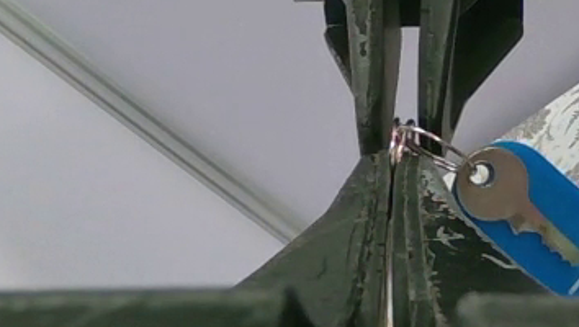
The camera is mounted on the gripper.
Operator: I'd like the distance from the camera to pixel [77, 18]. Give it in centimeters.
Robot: Around 98.7 cm.
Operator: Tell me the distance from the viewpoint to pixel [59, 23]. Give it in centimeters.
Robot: Around 100.1 cm.
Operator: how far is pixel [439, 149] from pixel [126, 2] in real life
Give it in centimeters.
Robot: Around 86.3 cm.
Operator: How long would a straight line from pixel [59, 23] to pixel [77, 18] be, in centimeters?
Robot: Around 3.1 cm.
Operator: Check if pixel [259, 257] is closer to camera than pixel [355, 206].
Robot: No.
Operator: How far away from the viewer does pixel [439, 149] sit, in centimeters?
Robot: Around 14.5 cm.
